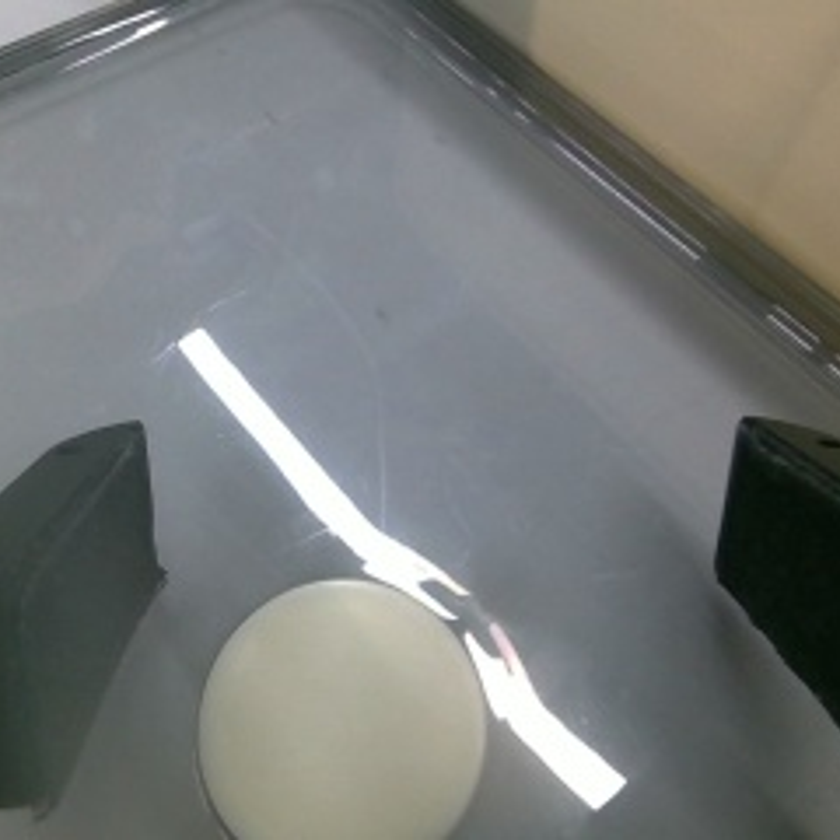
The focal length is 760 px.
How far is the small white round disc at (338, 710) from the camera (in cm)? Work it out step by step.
True span ~ 3.4 cm
Edge pixels: (204, 710), (481, 710)
Apparent span = 481 - 204 = 277 px
Distance from the camera = focal length * true span / apparent span = 760 * 3.4 / 277 = 9.3 cm
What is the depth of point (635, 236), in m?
0.14
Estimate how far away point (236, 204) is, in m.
0.14
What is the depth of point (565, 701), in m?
0.10
